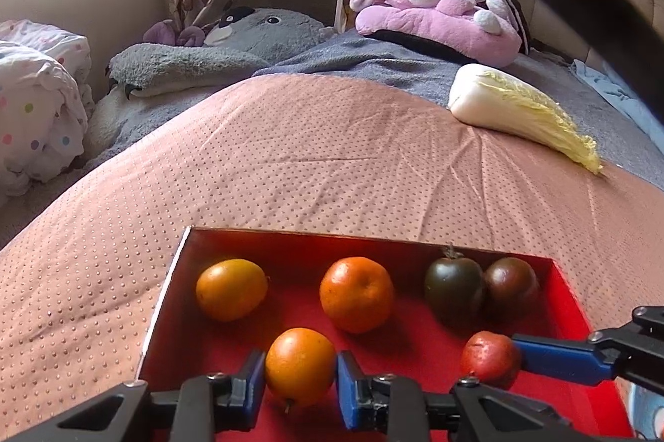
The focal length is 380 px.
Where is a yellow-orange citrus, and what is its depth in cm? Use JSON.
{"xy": [231, 290], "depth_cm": 18.6}
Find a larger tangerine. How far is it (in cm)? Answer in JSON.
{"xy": [356, 295], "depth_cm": 18.6}
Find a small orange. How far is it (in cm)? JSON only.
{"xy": [300, 366], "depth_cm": 14.3}
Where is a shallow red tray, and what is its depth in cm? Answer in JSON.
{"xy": [568, 299], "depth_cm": 19.8}
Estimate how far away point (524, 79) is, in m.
0.665
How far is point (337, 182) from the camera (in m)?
0.299
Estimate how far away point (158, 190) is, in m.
0.267
